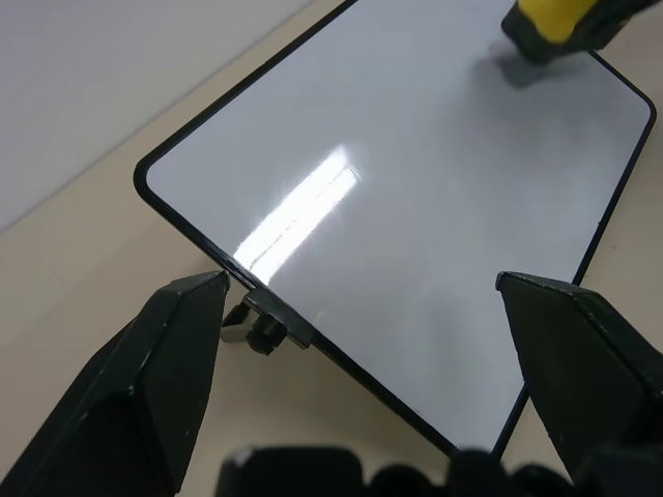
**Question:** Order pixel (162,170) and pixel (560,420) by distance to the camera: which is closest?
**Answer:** pixel (560,420)

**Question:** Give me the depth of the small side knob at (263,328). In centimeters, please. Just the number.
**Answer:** 15.6

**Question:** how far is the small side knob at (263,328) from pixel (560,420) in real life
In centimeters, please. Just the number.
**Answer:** 10.6

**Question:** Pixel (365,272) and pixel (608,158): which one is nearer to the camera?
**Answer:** pixel (365,272)

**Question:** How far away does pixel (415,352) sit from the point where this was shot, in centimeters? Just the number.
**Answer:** 17.6

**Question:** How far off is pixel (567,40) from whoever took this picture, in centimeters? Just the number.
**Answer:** 20.7

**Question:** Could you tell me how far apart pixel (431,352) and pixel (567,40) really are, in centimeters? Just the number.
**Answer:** 17.4

